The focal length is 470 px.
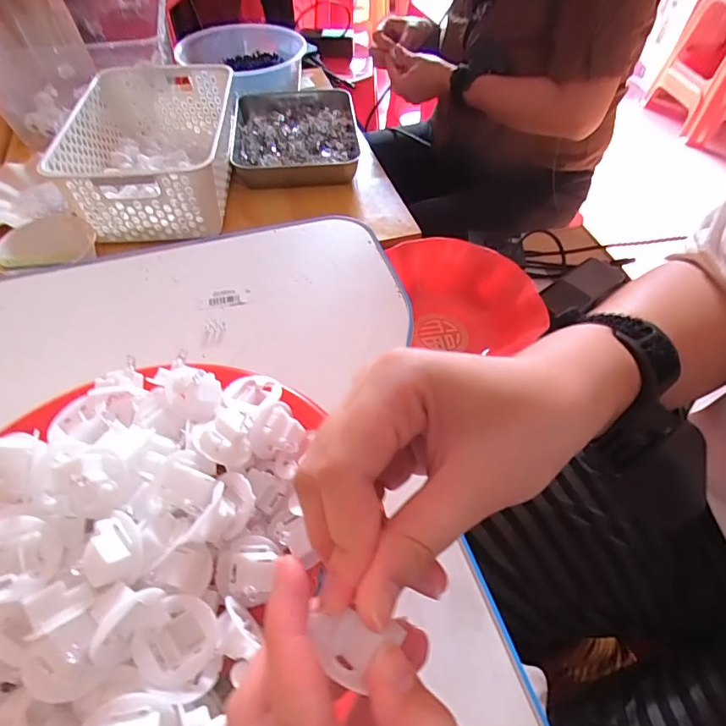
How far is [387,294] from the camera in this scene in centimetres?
39.3

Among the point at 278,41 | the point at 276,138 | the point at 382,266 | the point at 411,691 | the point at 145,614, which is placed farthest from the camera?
the point at 278,41

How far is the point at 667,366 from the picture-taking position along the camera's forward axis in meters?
0.213

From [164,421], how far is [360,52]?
4.747ft

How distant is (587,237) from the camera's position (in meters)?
0.777

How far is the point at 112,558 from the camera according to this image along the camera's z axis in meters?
0.196

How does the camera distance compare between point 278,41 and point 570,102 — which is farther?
point 278,41

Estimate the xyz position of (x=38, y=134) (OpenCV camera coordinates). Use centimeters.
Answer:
(-58.8, -41.5, 85.1)

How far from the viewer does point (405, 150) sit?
100.2 cm

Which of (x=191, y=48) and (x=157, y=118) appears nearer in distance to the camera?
(x=157, y=118)

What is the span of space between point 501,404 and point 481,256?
0.516m

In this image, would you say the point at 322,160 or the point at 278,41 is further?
the point at 278,41

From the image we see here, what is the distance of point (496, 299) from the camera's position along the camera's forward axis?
623 millimetres

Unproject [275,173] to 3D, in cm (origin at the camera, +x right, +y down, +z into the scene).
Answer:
(-13.2, -28.6, 70.8)

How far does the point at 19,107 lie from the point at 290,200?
0.585 metres

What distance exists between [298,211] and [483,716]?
28.20 inches

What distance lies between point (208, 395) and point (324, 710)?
17.3 centimetres

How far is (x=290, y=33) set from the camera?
0.956 meters

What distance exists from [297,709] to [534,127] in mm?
844

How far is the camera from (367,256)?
42.5 centimetres

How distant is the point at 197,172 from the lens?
57.3cm

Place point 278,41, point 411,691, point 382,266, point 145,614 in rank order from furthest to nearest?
1. point 278,41
2. point 382,266
3. point 145,614
4. point 411,691

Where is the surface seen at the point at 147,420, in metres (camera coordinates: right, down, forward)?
(-0.117, 0.031, 0.256)
